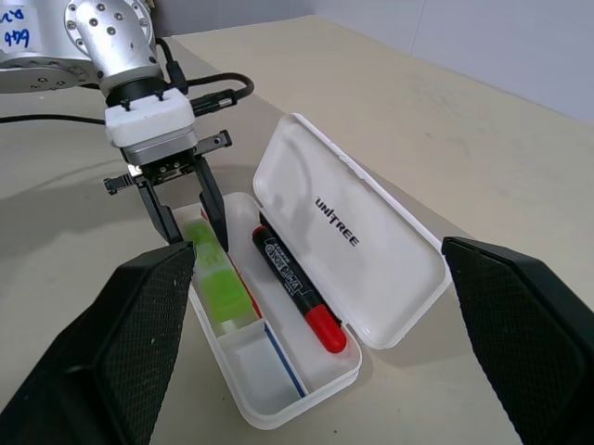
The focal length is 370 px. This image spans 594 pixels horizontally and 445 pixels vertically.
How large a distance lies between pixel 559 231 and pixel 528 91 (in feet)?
1.17

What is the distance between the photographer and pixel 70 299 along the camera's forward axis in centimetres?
26.9

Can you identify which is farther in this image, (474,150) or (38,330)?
(474,150)

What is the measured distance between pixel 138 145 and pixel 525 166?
1.448 ft

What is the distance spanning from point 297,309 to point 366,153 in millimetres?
240

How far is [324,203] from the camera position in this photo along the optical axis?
0.905ft

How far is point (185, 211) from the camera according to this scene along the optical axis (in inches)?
13.34

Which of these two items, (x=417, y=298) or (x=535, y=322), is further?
(x=417, y=298)

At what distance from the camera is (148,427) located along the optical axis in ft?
0.23

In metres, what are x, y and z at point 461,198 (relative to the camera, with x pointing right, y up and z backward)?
(0.183, 0.025, -0.392)

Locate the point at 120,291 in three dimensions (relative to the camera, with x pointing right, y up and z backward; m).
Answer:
(-0.033, -0.013, -0.070)

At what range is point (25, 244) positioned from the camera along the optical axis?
302 millimetres

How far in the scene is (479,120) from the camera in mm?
528

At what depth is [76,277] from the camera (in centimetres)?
28.3

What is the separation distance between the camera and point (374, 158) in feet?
1.43

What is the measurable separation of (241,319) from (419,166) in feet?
0.94

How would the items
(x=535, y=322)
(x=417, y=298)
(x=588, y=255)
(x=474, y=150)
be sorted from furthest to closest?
(x=474, y=150) > (x=588, y=255) > (x=417, y=298) > (x=535, y=322)

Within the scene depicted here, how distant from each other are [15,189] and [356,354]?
34.5cm

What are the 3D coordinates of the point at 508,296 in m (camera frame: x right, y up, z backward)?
(0.043, -0.015, -0.073)

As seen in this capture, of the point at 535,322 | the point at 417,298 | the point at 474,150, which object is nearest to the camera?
the point at 535,322

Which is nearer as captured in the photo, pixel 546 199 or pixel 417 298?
pixel 417 298

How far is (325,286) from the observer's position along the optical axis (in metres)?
0.28

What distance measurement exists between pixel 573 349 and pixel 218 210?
0.819 feet
